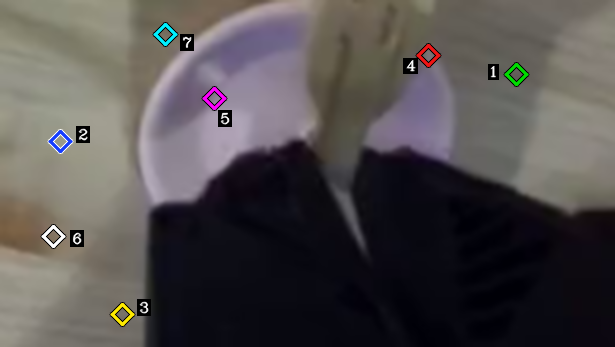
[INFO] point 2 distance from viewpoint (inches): 8.7
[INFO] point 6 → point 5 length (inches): 2.5
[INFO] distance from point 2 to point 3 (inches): 2.6
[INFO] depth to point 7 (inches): 8.2
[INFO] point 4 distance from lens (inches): 8.6
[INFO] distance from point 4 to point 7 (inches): 2.5
